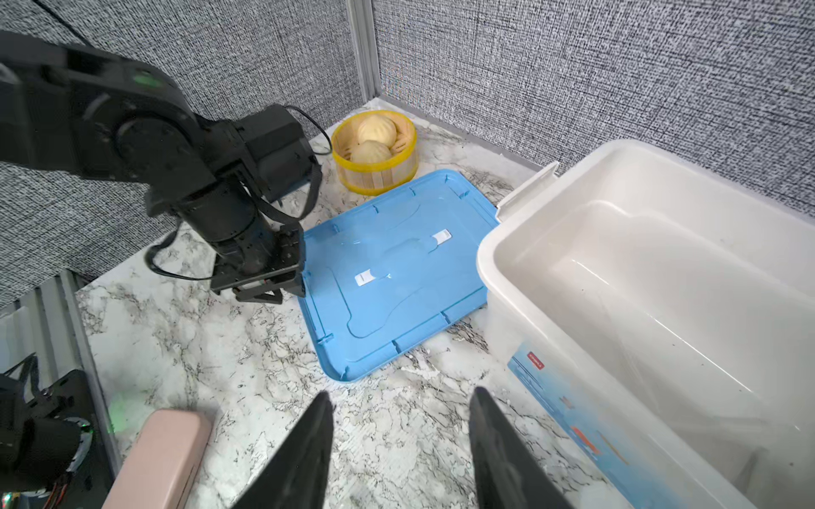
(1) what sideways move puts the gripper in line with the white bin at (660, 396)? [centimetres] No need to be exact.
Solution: Right by 29 cm
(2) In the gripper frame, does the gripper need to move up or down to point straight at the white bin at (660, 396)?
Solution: Down
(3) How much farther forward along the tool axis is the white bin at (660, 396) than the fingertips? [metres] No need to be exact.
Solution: Roughly 0.14 m
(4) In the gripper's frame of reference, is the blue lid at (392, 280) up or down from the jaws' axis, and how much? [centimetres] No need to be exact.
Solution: Down by 15 cm
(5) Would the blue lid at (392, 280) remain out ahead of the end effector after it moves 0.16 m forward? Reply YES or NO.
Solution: YES
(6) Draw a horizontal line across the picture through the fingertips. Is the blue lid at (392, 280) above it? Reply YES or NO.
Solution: YES
